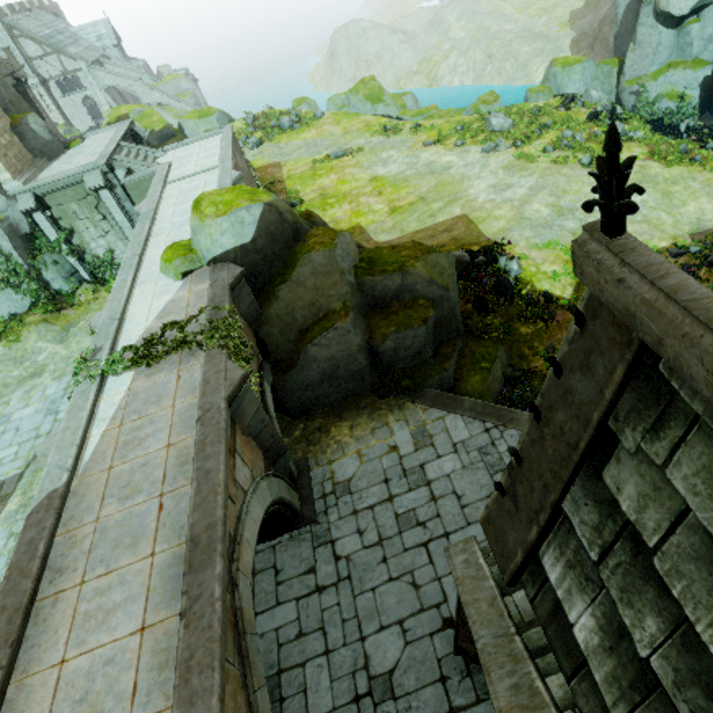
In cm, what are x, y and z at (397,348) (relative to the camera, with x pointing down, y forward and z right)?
(-36, 1771, 146)

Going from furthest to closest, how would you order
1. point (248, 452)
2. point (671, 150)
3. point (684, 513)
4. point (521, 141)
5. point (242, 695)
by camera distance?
point (521, 141)
point (671, 150)
point (248, 452)
point (242, 695)
point (684, 513)

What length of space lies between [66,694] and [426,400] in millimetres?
11187

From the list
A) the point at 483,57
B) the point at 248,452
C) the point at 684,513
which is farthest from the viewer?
the point at 483,57

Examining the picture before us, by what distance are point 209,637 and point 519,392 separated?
12.3 meters

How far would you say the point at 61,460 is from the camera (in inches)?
504

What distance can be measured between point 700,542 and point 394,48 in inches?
3152

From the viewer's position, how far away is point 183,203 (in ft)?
77.9

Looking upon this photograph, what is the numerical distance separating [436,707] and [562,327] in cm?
1273

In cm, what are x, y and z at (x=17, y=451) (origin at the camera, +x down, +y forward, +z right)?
(343, 2231, -1289)

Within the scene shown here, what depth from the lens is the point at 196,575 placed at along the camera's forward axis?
31.2ft

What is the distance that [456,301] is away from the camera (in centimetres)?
1856

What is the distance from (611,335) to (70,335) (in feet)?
93.1

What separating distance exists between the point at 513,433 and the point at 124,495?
32.9 ft

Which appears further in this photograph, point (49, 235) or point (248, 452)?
point (49, 235)

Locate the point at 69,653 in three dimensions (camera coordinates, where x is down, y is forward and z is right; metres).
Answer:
(4.65, 9.57, -4.50)

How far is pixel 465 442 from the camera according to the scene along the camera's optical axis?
15.7 meters

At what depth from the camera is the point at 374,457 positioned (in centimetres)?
1643

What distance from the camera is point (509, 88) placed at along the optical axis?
190 ft

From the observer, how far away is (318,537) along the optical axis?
15.1m

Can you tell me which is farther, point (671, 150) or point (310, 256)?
point (671, 150)

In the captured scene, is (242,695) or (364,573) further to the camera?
(364,573)

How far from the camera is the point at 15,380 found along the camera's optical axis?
26.3 metres
